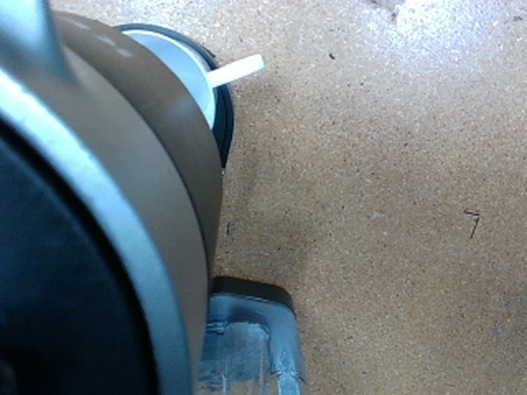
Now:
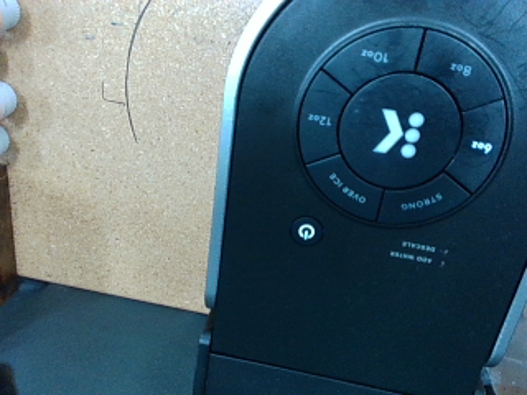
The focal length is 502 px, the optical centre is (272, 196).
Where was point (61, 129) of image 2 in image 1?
out of view
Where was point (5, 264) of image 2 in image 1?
out of view
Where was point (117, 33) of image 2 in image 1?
out of view
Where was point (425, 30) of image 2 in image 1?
out of view
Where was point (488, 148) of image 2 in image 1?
out of view
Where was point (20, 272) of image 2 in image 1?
out of view
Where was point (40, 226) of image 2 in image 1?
out of view
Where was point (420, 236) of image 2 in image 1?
out of view
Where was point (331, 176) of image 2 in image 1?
out of view
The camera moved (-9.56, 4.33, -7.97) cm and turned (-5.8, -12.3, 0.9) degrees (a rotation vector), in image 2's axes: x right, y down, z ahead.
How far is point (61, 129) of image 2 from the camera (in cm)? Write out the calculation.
Same point in image 1: out of view, so can't triangulate
Depth by eye: about 52.5 cm
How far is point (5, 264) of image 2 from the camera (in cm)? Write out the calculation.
Same point in image 1: out of view, so can't triangulate
Depth by eye: about 58.1 cm
